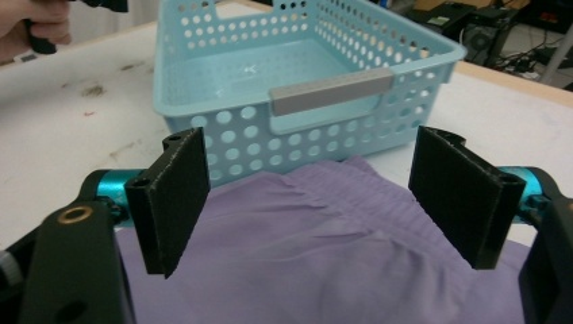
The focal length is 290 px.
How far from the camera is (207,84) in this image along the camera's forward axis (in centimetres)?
36.5

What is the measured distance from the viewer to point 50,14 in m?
0.30

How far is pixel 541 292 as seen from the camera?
0.06m

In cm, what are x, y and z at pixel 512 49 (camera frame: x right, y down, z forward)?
(140.1, -69.5, 180.0)

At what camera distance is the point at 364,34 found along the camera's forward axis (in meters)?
0.34

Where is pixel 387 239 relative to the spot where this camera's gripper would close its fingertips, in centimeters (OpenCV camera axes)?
(5.1, 4.0, 6.1)

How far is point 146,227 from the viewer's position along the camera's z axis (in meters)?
0.07

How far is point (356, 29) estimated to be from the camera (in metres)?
0.35

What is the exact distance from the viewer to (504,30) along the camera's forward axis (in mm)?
1400

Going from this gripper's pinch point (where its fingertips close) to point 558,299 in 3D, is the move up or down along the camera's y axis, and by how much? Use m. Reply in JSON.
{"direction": "down", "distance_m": 0.020}

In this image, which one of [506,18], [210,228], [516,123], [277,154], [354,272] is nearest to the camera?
[354,272]

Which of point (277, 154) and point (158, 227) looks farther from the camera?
point (277, 154)

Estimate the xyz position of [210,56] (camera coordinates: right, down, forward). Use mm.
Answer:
(-110, -153, 425)

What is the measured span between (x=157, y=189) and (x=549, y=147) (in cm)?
32.0

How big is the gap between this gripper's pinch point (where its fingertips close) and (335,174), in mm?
111

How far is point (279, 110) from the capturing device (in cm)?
19.1

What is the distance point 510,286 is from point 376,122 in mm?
135

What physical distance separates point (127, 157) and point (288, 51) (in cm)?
26.3

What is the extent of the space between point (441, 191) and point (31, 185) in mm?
311

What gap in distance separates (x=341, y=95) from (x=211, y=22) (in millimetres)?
292

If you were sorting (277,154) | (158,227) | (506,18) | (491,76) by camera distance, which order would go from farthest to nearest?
(506,18) → (491,76) → (277,154) → (158,227)

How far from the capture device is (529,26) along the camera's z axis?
205.4 centimetres

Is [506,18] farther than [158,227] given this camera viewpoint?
Yes

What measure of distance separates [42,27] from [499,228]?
42.7 cm

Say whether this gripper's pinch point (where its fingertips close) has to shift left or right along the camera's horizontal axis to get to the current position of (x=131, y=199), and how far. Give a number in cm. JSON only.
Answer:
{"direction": "left", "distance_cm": 4.5}

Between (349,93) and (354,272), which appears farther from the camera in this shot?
(349,93)

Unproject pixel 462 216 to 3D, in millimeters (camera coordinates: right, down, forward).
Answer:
(51, 16, 84)
